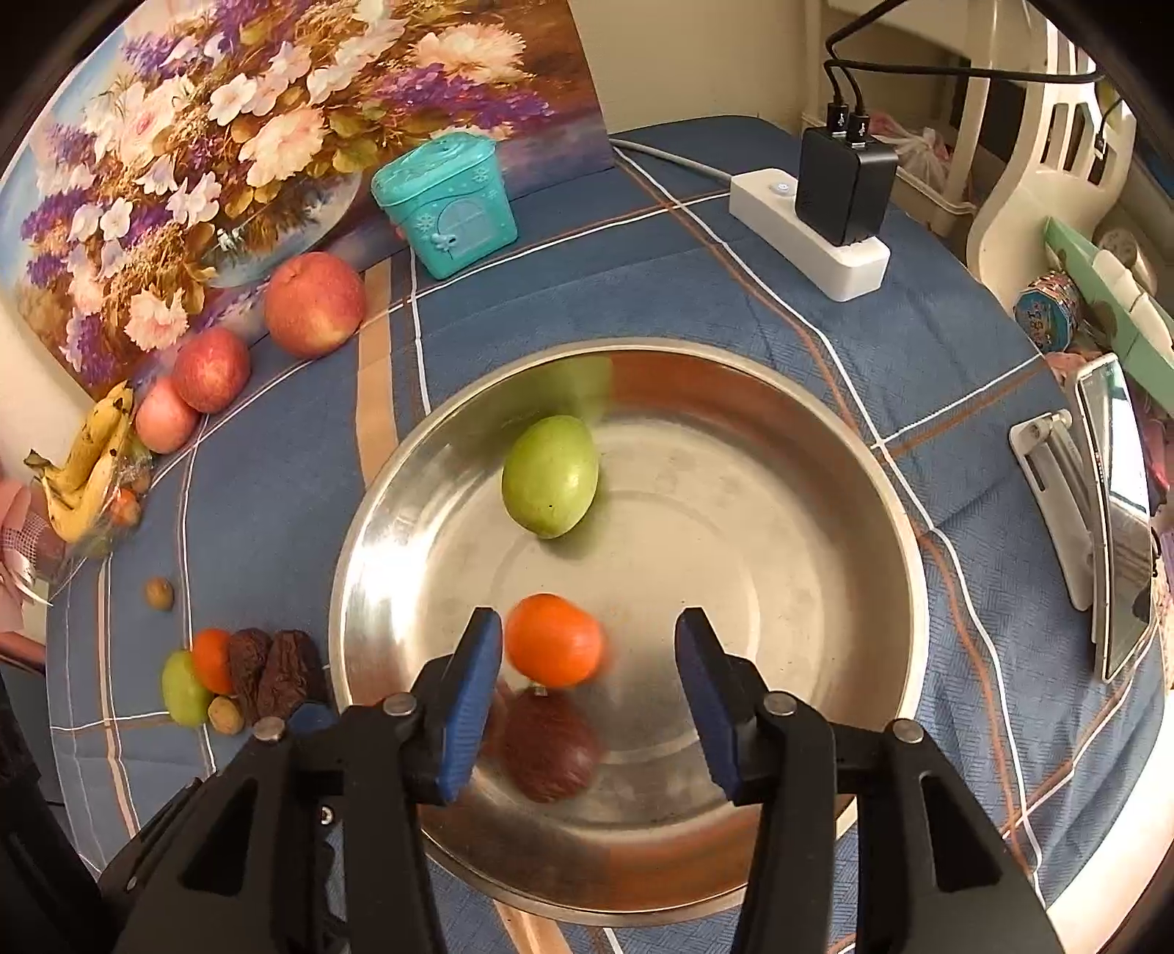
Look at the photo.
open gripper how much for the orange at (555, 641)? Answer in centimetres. 3.7 cm
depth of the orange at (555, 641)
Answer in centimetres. 14.7 cm
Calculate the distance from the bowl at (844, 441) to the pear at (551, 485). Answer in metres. 0.114 m
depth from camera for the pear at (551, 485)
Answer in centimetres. 16.8 cm
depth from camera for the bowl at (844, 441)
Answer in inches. 5.9 in
